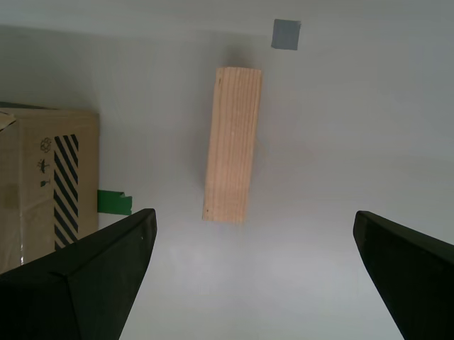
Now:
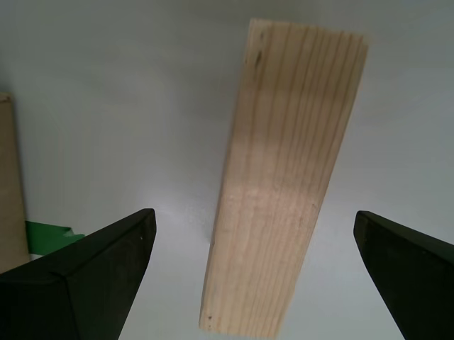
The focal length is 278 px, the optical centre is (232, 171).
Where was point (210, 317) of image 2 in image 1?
[207, 210]
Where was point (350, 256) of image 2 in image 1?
[296, 200]
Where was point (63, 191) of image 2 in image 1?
[121, 168]
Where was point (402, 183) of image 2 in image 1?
[317, 149]
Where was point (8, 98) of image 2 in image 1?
[97, 114]
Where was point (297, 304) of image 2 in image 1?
[268, 239]
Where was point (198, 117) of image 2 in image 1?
[199, 118]
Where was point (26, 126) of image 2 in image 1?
[104, 130]
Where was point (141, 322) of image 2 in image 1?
[166, 261]
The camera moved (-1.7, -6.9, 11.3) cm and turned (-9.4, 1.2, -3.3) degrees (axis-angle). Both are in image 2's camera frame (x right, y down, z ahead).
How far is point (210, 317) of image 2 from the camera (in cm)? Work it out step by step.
In image 1: (207, 210)
Lens distortion: small
Without the rotation = (207, 210) rotated by (9.4, -1.2, 3.3) degrees = (200, 163)
Parallax in y = 163 − 317 = -154 px
Pixels from centre = 163 − 171 = -8 px
Depth = (focal length × move down − pixels from centre × move ahead) ÷ parallax = (278 × (-6.9) − (-8) × 11.3) ÷ (-154) = (-1918.2 − (-90.4)) ÷ (-154) = -1827.8 ÷ (-154) = 11.9 cm
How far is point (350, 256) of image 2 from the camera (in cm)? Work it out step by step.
In image 1: (296, 200)
Lens distortion: small
Without the rotation = (296, 200) rotated by (9.4, -1.2, 3.3) degrees = (289, 158)
Parallax in y = 158 − 256 = -98 px
Pixels from centre = 158 − 171 = -13 px
Depth = (focal length × move down − pixels from centre × move ahead) ÷ parallax = (278 × (-6.9) − (-13) × 11.3) ÷ (-98) = (-1918.2 − (-146.9)) ÷ (-98) = -1771.3 ÷ (-98) = 18.1 cm
